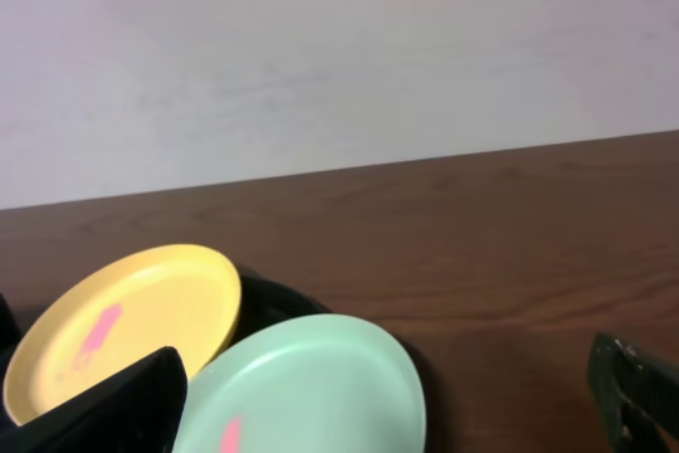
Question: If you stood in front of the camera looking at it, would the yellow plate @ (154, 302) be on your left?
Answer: no

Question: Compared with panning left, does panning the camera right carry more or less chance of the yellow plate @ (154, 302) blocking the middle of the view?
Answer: less

